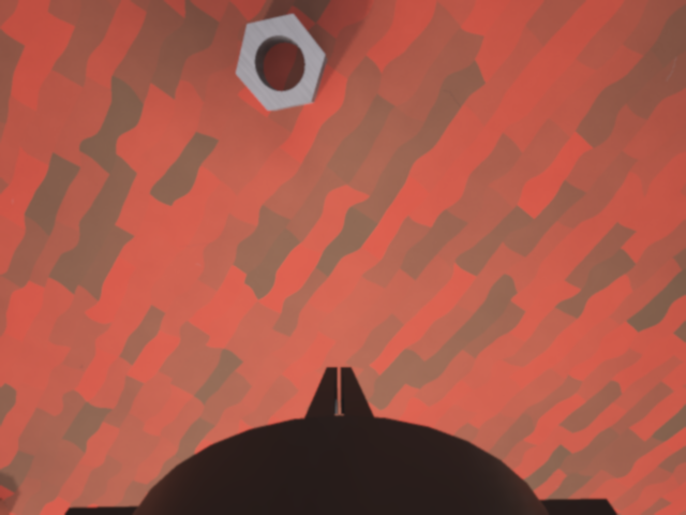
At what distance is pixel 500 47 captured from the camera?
0.17 meters

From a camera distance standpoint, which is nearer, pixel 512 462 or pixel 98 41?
pixel 98 41

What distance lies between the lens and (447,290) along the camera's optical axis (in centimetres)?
20.9

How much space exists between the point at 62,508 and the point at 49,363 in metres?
0.12

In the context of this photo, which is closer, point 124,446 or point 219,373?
point 219,373

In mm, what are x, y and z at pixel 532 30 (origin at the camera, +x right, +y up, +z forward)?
(80, 96, 167)

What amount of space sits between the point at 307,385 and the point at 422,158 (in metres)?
0.14

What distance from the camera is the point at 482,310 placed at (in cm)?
21.3

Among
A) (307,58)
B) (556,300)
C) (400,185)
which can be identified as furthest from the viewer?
(556,300)

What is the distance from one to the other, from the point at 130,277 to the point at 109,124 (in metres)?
0.08

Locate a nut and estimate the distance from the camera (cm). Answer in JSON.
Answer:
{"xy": [257, 53], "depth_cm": 15.8}

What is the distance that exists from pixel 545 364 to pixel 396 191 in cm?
13.4

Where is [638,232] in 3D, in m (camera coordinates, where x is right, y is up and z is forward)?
(0.148, 0.013, 0.197)

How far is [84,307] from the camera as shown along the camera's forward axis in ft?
0.71

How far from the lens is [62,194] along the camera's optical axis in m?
0.19

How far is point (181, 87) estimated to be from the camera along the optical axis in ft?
0.58

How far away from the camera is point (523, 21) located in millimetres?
166

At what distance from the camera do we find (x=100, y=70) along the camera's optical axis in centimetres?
17.4
